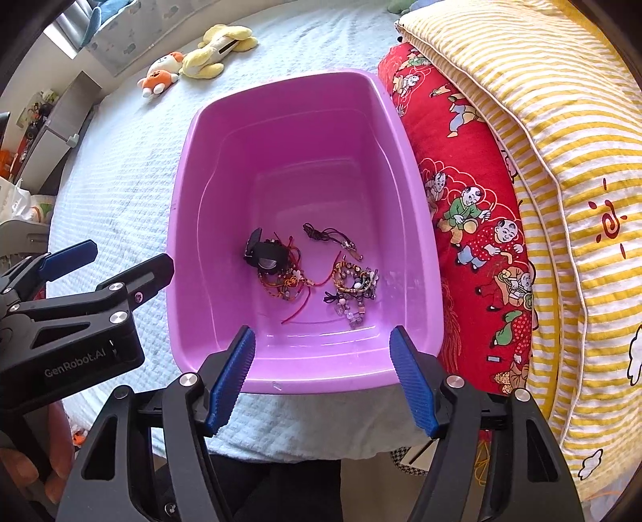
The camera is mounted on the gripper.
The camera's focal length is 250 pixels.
So is point (218, 209) further from the camera than 600 millimetres, would you say?
Answer: No
Depth difference? point (254, 416) vs. point (457, 282). (in mm)
Answer: 150 millimetres
I'm checking: point (177, 149) further than 1100 millimetres from the camera?
Answer: No
Are the camera and point (357, 262) separated by more than 500 millimetres?
Answer: No
Range to point (197, 380), in mm?
Answer: 75 millimetres
